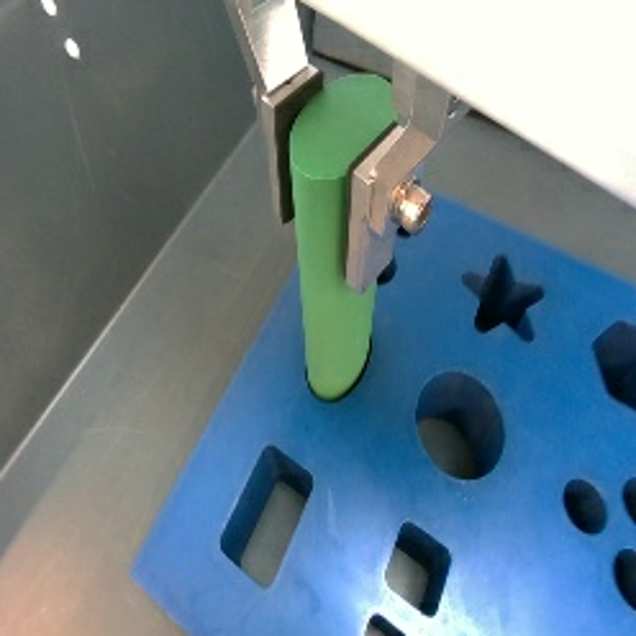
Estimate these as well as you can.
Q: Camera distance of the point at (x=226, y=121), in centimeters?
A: 35
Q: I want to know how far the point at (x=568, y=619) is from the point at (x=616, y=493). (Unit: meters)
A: 0.05
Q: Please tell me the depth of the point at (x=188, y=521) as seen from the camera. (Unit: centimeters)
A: 19
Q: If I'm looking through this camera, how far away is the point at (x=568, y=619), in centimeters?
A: 17
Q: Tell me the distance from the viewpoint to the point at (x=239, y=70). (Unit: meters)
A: 0.35
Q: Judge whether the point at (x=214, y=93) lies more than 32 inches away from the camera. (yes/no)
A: no
